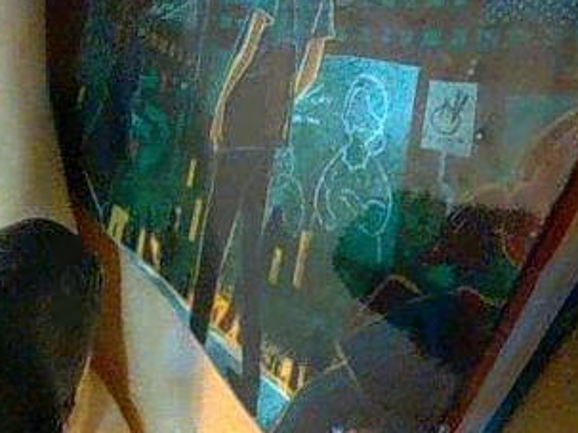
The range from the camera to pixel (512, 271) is 3 in.
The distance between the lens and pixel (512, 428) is 4 in.
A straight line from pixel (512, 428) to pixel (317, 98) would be 2 in long.
